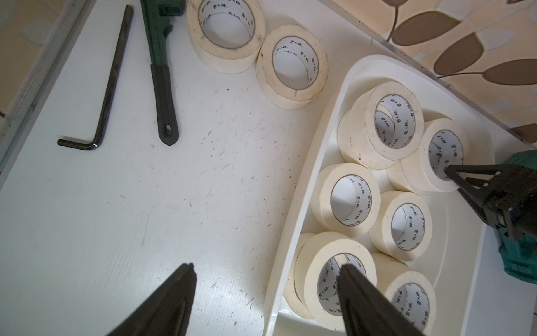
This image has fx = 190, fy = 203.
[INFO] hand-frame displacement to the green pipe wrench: left by 15.0 cm; up by 15.5 cm; forward by 27.9 cm
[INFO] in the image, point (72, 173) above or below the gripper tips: above
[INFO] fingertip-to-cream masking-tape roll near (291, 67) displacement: right by 4.3 cm; up by 8.5 cm; forward by 30.8 cm
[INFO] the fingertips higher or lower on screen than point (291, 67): lower
